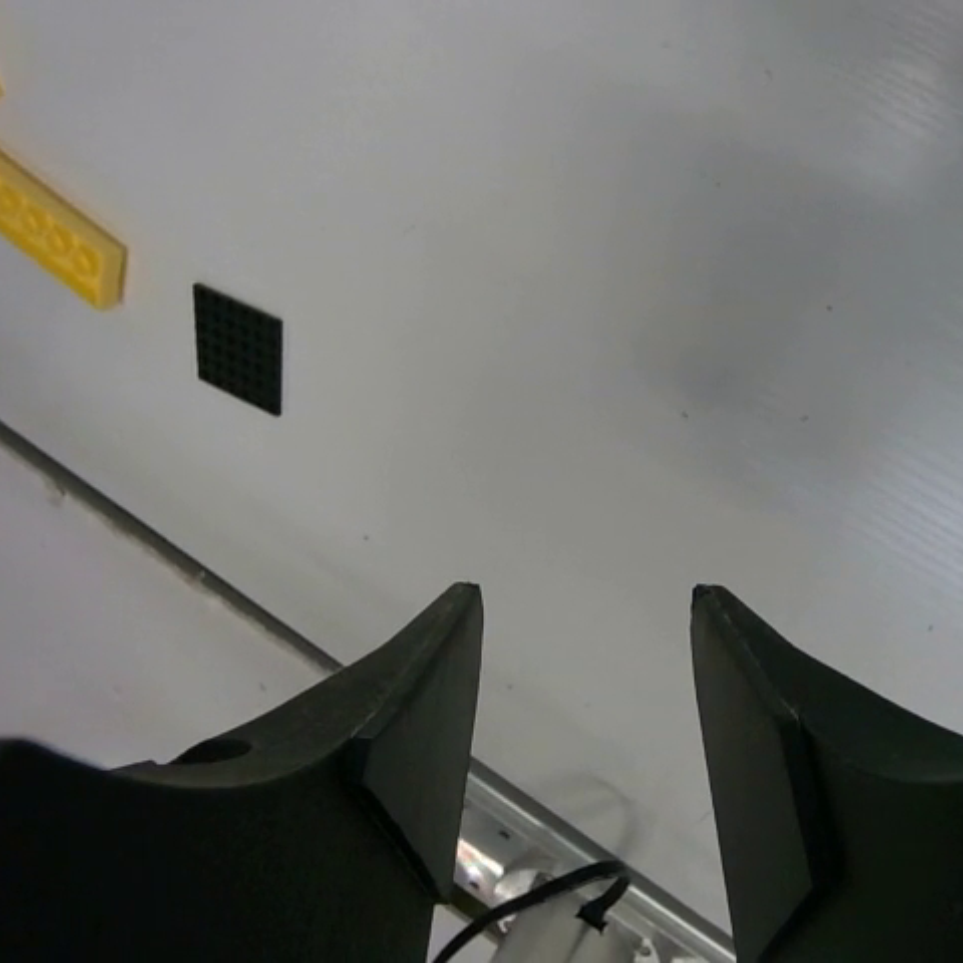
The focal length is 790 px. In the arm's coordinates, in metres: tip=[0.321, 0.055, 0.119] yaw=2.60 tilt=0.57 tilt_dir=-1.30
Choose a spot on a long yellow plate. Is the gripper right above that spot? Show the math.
Long yellow plate: pixel (33, 219)
Going straight down, the gripper lands at: (761, 382)
Gap right in the picture ≈ -0.336 m
Gap up in the picture ≈ 0.035 m
Picture right, in the arm's axes = (cos(yaw), sin(yaw)) = (cos(2.60), sin(2.60)) = (-0.857, 0.516)
Picture up, in the arm's axes = (-sin(yaw), cos(yaw)) = (-0.516, -0.857)
Move = gap right × picture right + gap up × picture up = -0.336 × (-0.857, 0.516) + 0.035 × (-0.516, -0.857) = (0.270, -0.203) m
New position = tip + move = (0.321, 0.055) + (0.270, -0.203) = (0.591, -0.148) m
Distance to move = √(0.270² + (-0.203)²) = 0.338 m
Lined up (within 0.02 m)? 0.338 ≥ 0.02, so no
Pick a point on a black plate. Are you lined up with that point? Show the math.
Black plate: pixel (235, 348)
Going straight down, the gripper lands at: (761, 382)
Gap right in the picture ≈ -0.236 m
Gap up in the picture ≈ -0.016 m (as if seen from straight overhead; perspective puts the point's pixel above the landing spot)
Picture right, in the arm's axes = (cos(yaw), sin(yaw)) = (cos(2.60), sin(2.60)) = (-0.857, 0.516)
Picture up, in the arm's axes = (-sin(yaw), cos(yaw)) = (-0.516, -0.857)
Move = gap right × picture right + gap up × picture up = -0.236 × (-0.857, 0.516) + (-0.016) × (-0.516, -0.857) = (0.211, -0.108) m
New position = tip + move = (0.321, 0.055) + (0.211, -0.108) = (0.532, -0.053) m
Distance to move = √(0.211² + (-0.108)²) = 0.237 m
Lined up (within 0.02 m)? 0.237 ≥ 0.02, so no
